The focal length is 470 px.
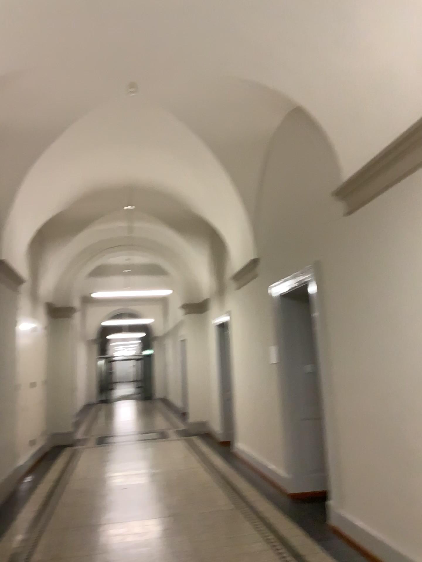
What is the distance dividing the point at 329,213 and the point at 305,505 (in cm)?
286

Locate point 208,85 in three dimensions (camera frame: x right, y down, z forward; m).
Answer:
(-0.01, -2.00, 4.95)

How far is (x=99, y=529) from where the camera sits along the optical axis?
4445 millimetres

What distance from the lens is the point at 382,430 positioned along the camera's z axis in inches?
135

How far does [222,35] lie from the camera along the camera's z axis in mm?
4184

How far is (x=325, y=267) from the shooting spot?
4.30 meters

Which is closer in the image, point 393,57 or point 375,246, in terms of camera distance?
point 393,57

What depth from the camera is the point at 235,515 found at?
182 inches

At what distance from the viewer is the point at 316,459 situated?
444 centimetres

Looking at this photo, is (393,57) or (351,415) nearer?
(393,57)

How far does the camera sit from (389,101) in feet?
11.0

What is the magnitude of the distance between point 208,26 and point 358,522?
4.29m

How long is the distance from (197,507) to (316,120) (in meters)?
4.00

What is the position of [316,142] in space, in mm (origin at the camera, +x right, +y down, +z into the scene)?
(975, -1213, 4293)

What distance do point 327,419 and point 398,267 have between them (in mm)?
1611

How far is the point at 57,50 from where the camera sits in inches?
172

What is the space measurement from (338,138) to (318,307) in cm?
152

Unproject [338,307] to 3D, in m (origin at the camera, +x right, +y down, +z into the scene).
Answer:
(1.13, 0.29, 4.12)

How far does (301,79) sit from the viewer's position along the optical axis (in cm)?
406

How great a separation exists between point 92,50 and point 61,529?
4.59 metres
